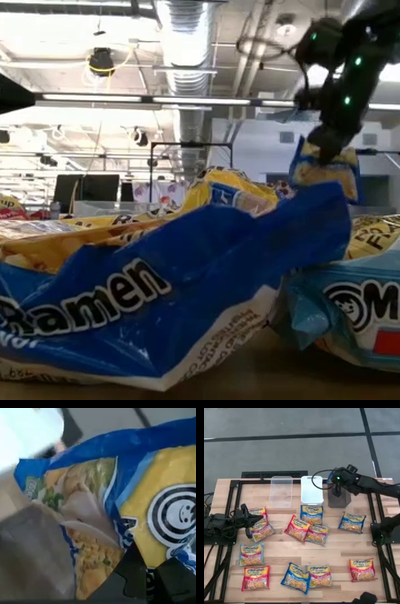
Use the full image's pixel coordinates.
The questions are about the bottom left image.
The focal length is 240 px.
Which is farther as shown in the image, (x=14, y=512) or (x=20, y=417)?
(x=14, y=512)

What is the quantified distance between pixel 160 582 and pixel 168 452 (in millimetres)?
49

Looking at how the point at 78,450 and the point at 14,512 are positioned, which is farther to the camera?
the point at 14,512

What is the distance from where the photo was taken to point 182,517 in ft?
0.28

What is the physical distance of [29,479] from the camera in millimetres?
128

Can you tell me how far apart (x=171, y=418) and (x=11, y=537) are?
183.6cm

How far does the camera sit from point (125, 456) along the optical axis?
0.10m

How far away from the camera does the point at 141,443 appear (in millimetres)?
100

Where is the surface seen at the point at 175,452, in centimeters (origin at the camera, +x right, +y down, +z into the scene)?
(3.0, -2.0, 8.7)

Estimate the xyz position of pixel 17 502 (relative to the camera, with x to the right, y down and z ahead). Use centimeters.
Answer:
(-8.8, -0.4, 26.7)

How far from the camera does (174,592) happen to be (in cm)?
6.0

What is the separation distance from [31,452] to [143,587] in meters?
0.18

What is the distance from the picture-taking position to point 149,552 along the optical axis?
8.7 cm

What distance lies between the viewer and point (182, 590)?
0.06m

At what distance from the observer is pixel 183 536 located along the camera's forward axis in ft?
0.28

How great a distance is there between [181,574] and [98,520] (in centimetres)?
4.6

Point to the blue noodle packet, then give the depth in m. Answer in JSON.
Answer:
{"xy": [136, 518], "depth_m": 0.089}

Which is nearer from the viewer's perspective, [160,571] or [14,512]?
[160,571]
